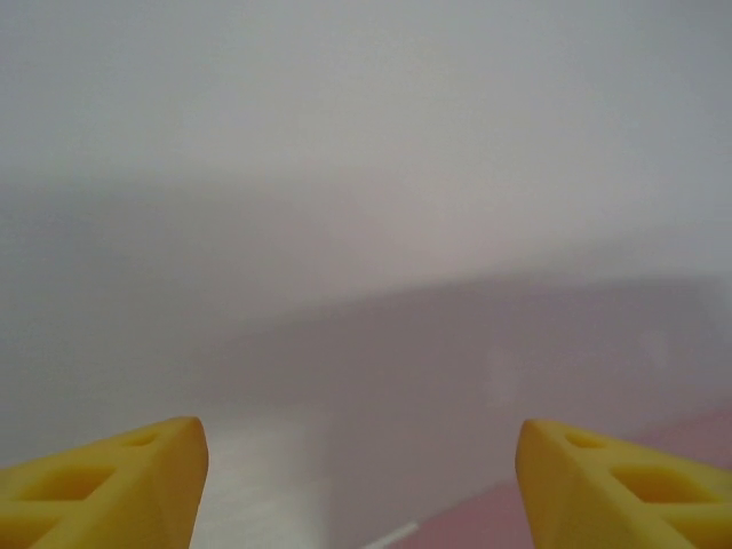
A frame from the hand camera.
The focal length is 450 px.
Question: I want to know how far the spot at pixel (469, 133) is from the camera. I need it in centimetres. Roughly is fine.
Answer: Approximately 25 centimeters

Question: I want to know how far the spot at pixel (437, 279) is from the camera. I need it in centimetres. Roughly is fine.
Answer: Approximately 21 centimeters

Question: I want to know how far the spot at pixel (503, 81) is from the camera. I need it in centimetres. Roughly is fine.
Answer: Approximately 27 centimeters

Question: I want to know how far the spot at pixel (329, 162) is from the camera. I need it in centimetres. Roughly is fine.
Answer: Approximately 20 centimeters

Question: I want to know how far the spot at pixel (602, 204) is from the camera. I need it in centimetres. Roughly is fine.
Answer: Approximately 29 centimeters

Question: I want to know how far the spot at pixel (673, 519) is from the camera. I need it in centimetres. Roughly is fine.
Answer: Approximately 6 centimeters

